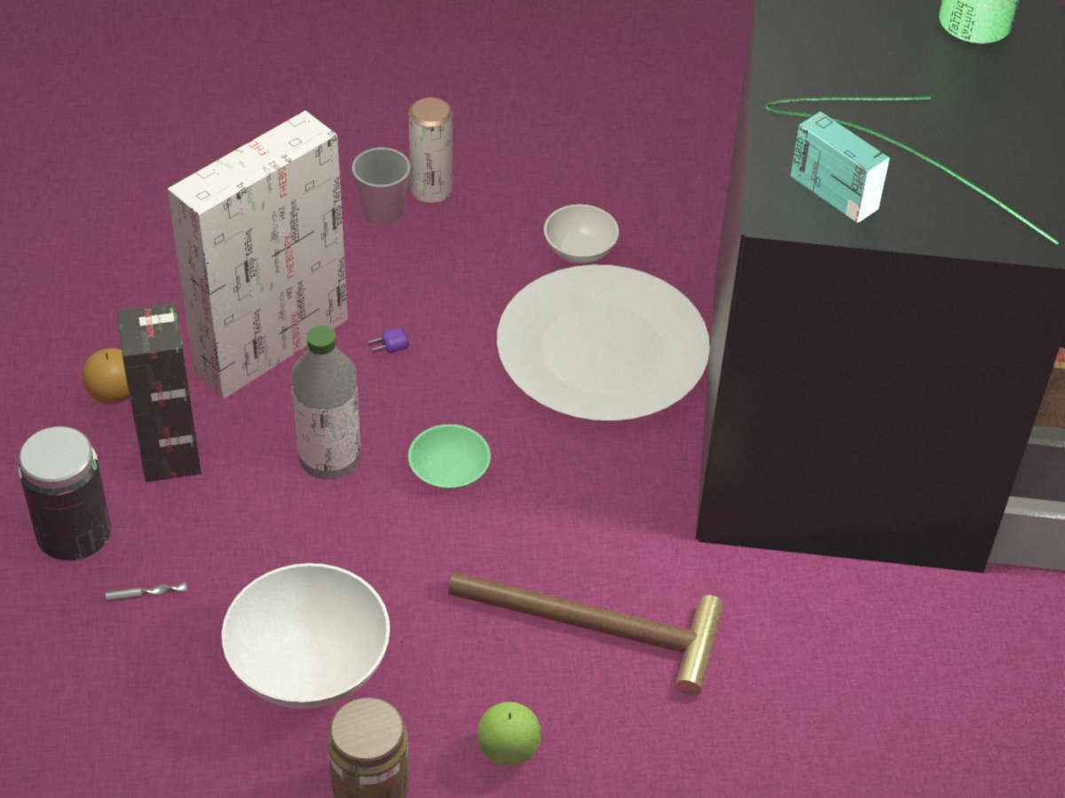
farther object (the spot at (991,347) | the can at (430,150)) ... the can at (430,150)
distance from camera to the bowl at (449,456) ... 2.23 m
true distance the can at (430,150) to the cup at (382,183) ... 0.09 m
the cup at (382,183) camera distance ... 2.49 m
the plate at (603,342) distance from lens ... 2.35 m
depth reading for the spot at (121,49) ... 2.68 m
